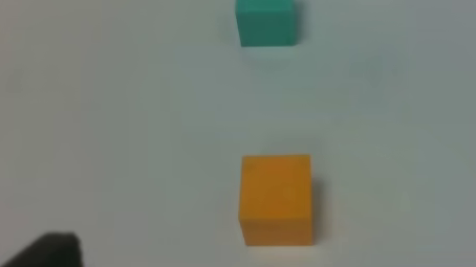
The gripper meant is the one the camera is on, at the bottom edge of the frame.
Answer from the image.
how far from the teal cube at <266, 8> are the gripper tips right now -> 13.2 inches
How far should the end effector advance along its axis to be level with the orange cube at <275, 199>? -> 8.0 inches
